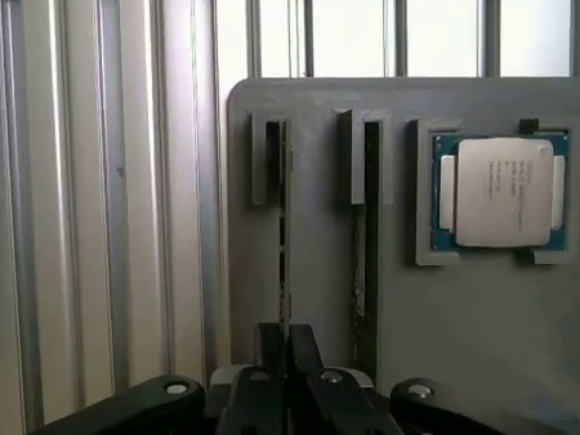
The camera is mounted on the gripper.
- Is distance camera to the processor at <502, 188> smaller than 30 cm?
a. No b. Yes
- b. Yes
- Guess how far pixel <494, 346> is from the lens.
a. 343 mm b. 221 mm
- b. 221 mm
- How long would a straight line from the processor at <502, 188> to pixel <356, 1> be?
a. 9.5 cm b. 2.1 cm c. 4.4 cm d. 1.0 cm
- a. 9.5 cm
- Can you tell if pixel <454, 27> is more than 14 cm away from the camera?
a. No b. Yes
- b. Yes
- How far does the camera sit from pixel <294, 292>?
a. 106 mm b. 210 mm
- b. 210 mm
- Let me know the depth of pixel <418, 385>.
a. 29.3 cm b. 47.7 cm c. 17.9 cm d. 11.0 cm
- d. 11.0 cm
